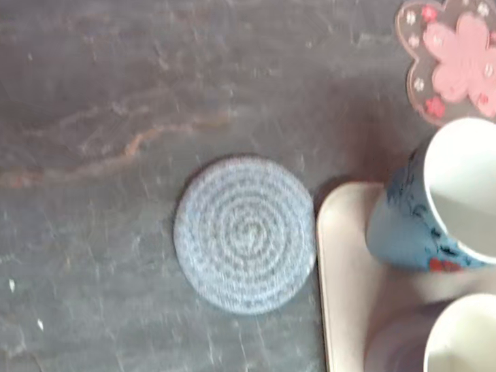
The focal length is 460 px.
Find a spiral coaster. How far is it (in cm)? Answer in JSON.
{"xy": [244, 221], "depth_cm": 33.3}
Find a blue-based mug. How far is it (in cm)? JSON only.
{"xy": [494, 201], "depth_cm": 29.9}
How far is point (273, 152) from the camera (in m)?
0.353
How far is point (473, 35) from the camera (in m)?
0.434
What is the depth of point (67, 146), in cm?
31.4
